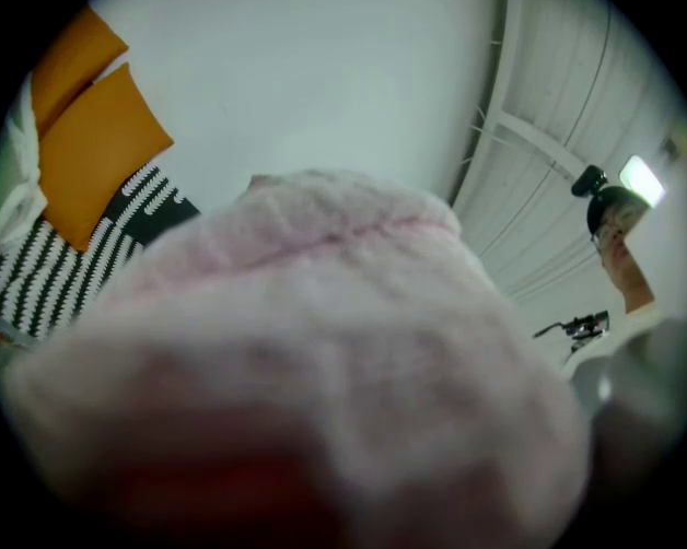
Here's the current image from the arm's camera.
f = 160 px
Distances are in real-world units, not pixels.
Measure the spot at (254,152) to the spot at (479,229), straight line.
In the real scene, the spot at (254,152) and the spot at (479,229) are separated by 2.47 meters, point to point.
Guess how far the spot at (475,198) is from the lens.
Looking through the camera, the spot at (475,198) is about 1.58 meters away.
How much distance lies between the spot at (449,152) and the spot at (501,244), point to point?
As the crow flies, the spot at (449,152) to the spot at (501,244) is 1.28 meters.
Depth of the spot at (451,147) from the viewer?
The depth at the spot at (451,147) is 1.13 meters.
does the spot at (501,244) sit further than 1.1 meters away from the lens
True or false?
True
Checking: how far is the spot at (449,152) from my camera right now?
The estimated depth of the spot at (449,152) from the camera is 1.18 meters.
